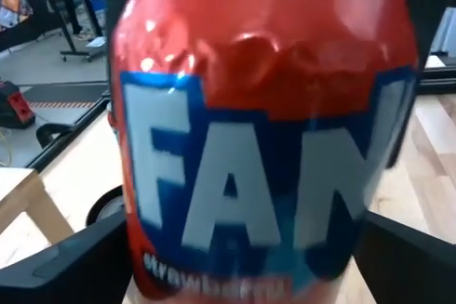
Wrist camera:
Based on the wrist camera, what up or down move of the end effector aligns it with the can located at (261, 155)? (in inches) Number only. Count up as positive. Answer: 1.5
